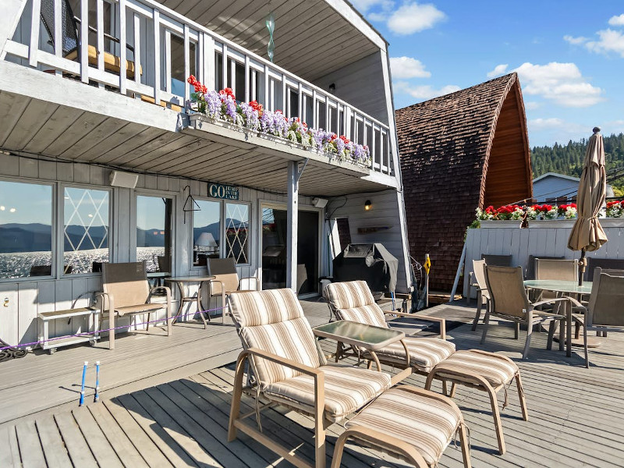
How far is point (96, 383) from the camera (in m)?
2.92
